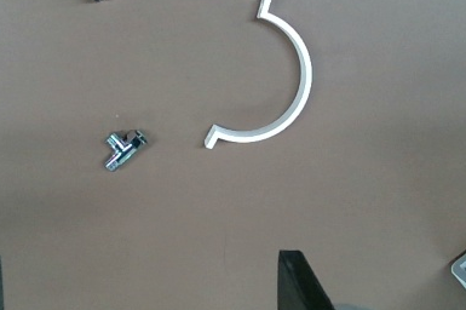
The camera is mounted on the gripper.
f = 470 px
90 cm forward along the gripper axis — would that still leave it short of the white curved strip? No
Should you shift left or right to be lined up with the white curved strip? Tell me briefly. My answer: right.
